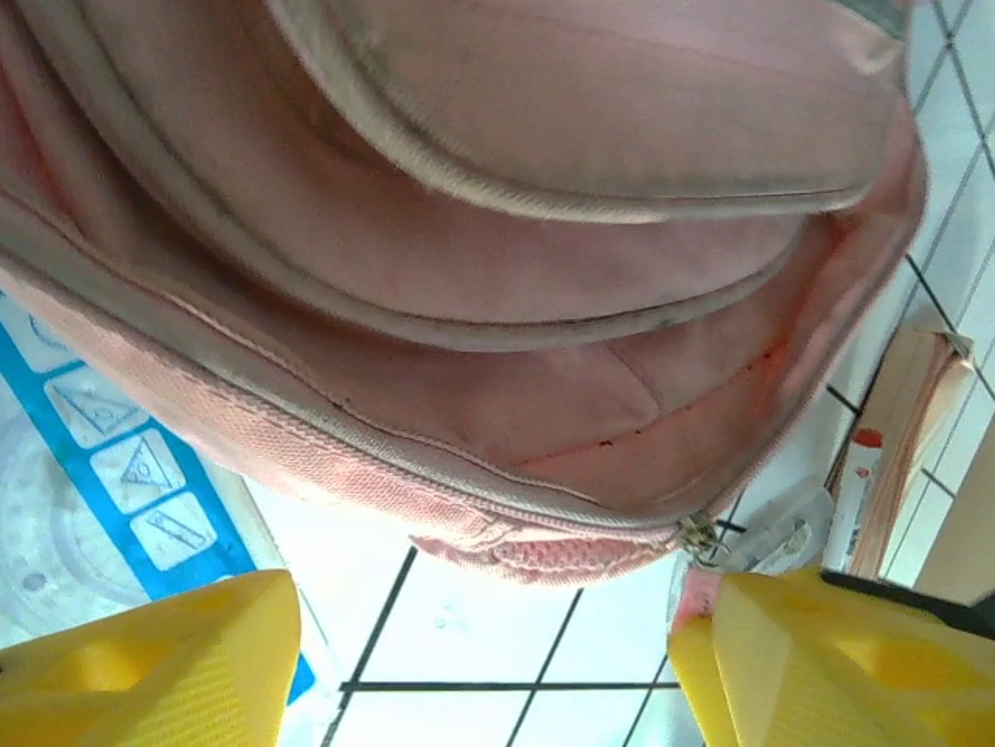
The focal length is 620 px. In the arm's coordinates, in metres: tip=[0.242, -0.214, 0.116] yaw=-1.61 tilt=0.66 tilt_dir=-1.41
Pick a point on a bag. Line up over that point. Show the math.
Bag: at (502, 276)
Spot straight below the gripper: (411, 521)
Error right in the picture ≈ 0.035 m
Error up in the picture ≈ 0.039 m
Picture right, in the arm's axes = (cos(yaw), sin(yaw)) = (cos(-1.61), sin(-1.61)) = (-0.039, -0.999)
Picture up, in the arm's axes = (-sin(yaw), cos(yaw)) = (0.999, -0.039)
Move = error right × picture right + error up × picture up = 0.035 × (-0.039, -0.999) + 0.039 × (0.999, -0.039) = (0.038, -0.036) m
Target = tip + move = (0.242, -0.214) + (0.038, -0.036) = (0.280, -0.250) m
Distance to move = √(0.038² + (-0.036)²) = 0.052 m
Lined up before the move (within 0.02 m)? 0.052 ≥ 0.02, so no
